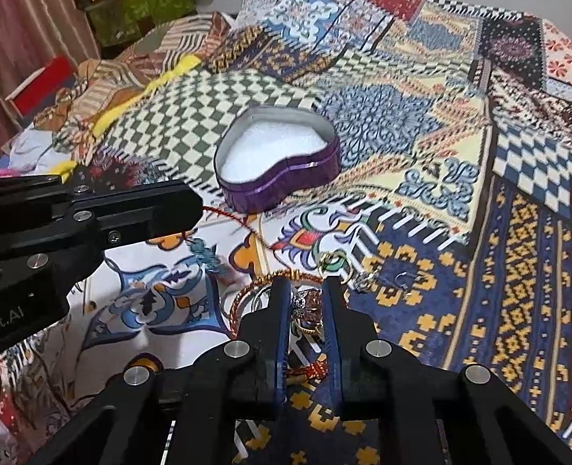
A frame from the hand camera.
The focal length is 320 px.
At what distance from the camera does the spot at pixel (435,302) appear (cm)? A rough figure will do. It's 15 cm away.
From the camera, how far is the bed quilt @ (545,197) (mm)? Close to 192 mm.
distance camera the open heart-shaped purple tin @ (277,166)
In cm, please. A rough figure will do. About 23 cm.
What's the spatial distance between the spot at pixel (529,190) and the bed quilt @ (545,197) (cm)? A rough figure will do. Just about 2 cm.
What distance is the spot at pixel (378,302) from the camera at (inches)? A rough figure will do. I'd say 6 in.
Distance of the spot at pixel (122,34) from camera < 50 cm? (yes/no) no
